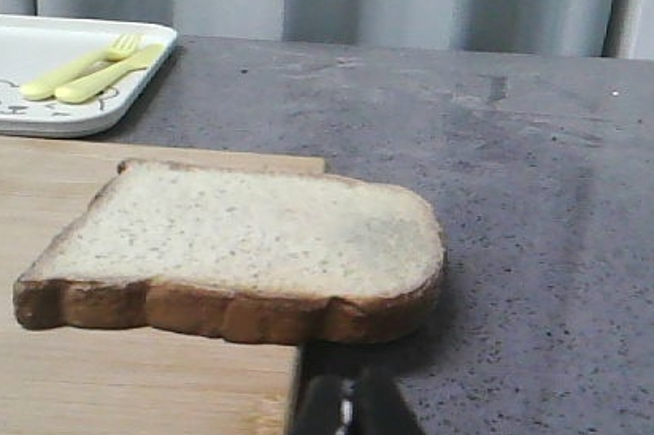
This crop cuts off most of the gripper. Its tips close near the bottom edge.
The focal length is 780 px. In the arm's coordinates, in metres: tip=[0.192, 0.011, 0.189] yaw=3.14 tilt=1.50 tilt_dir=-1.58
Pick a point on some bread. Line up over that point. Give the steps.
Bread: at (288, 259)
Spot straight below the gripper: below the picture
Error right in the picture ~ -0.022 m
Error up in the picture ~ 0.147 m
Picture right, in the arm's axes = (cos(yaw), sin(yaw)) = (cos(3.14), sin(3.14)) = (-1.000, 0.002)
Picture up, in the arm's axes = (-sin(yaw), cos(yaw)) = (-0.002, -1.000)
Move = error right * picture right + error up * picture up = -0.022 * (-1.000, 0.002) + 0.147 * (-0.002, -1.000) = (0.022, -0.147) m
Goal = tip + move = (0.192, 0.011) + (0.022, -0.147) = (0.214, -0.136) m
Distance to move = sqrt(0.022**2 + (-0.147)**2) = 0.149 m
Already lined up (within 0.02 m)? 0.149 >= 0.02, so no
